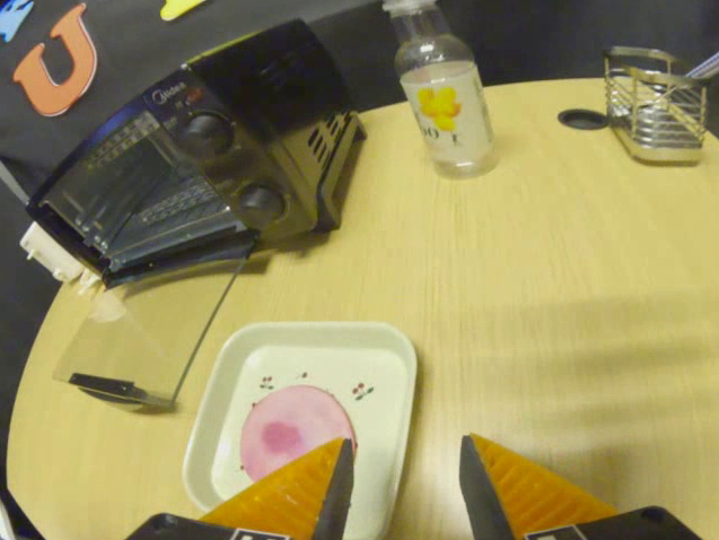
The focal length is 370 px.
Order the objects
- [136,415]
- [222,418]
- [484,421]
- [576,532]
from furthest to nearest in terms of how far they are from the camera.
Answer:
[136,415], [222,418], [484,421], [576,532]

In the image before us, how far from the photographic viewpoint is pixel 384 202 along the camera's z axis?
309 mm

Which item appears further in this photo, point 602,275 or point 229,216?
point 229,216

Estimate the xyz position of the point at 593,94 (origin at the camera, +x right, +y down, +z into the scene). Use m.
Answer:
(0.280, -0.262, 0.330)

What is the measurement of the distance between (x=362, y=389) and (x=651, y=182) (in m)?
0.281

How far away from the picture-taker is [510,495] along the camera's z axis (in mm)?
81

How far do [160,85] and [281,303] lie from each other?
0.204m

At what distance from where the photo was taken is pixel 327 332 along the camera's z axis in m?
0.216

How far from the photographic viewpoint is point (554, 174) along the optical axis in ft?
0.842

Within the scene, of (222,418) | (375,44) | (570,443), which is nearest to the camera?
(570,443)

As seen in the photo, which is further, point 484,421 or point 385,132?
point 385,132

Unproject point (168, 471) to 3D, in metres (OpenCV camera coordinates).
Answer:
(-0.149, 0.163, 0.201)

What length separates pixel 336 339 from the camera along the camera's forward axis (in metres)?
0.216

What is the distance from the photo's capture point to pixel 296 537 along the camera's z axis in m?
0.068

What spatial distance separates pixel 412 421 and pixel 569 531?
12.2 cm

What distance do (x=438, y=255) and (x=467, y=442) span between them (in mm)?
150

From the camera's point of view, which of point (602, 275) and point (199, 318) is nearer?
point (602, 275)

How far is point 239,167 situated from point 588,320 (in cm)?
24.6

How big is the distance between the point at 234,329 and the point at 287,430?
0.117 metres

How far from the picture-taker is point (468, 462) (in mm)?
112

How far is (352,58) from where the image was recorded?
503 mm

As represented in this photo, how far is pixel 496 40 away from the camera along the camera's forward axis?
0.432 meters

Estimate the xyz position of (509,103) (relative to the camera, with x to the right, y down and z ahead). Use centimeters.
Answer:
(17.5, -23.8, 37.2)
